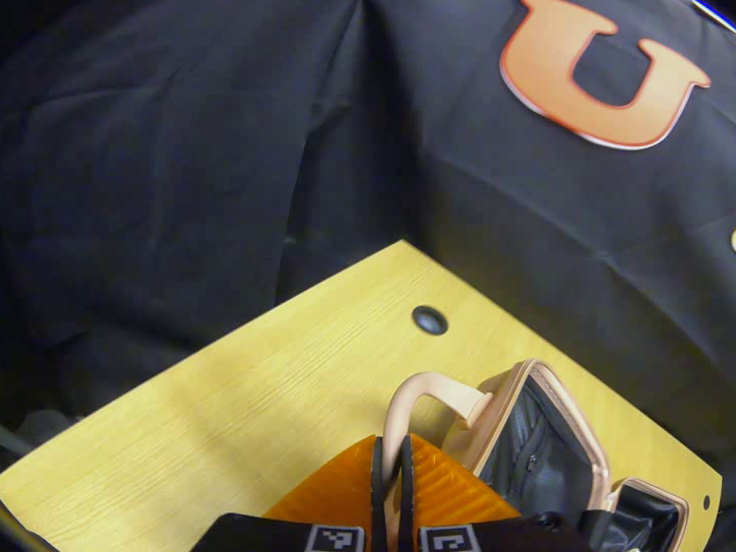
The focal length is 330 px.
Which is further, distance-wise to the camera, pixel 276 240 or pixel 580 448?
pixel 276 240

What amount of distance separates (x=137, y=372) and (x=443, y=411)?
1.871ft

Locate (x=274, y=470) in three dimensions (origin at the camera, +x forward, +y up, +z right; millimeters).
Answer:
(195, -163, -75)

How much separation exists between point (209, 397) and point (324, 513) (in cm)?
19.7

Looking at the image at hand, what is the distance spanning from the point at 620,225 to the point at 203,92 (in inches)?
24.25

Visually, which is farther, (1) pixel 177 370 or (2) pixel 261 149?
(2) pixel 261 149

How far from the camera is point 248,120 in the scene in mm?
405

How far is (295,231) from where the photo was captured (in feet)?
1.979

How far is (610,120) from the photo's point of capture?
0.294m

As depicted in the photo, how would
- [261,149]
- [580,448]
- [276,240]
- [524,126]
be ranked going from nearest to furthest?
[580,448] < [524,126] < [261,149] < [276,240]

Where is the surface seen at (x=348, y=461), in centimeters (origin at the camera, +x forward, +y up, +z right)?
(10.8, -8.2, -1.0)

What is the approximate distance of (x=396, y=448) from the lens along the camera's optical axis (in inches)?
4.61

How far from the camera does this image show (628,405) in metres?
0.381

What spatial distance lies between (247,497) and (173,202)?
1.494 ft

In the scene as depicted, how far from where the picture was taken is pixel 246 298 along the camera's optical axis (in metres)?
0.602

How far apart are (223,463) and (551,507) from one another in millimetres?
291

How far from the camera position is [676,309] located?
314mm

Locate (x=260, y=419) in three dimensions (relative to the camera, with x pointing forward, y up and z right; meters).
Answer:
(0.227, -0.128, -0.090)

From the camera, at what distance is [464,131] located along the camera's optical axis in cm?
41.3

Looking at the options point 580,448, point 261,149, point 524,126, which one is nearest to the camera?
point 580,448

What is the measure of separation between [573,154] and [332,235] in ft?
1.453

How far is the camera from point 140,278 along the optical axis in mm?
468

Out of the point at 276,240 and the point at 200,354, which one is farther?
the point at 276,240
